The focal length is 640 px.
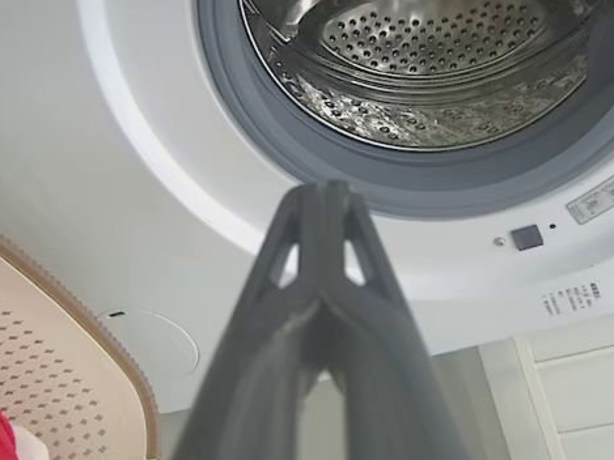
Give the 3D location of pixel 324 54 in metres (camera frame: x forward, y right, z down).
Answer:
(0.856, 0.022, -0.238)

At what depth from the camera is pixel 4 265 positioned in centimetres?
49.5

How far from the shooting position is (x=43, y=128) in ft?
1.70

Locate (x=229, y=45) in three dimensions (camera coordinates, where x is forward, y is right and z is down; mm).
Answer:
(468, -58, -137)

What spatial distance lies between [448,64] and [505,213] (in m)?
0.36

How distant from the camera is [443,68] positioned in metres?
0.83

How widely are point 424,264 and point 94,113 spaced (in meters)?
0.30

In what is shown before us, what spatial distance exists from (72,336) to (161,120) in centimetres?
19.3

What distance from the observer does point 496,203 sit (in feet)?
1.72

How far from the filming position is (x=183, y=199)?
0.55 meters

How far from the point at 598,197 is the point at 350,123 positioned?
216 millimetres

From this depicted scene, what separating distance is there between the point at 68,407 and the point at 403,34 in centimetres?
57.9

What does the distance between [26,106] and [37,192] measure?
8.8 cm

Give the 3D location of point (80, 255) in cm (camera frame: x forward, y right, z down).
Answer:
(60.9, -20.9, 2.2)

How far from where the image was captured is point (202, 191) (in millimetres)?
551

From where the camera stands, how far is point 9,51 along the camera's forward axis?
475 mm

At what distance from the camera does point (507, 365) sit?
1963 millimetres

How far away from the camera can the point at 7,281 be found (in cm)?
50.7
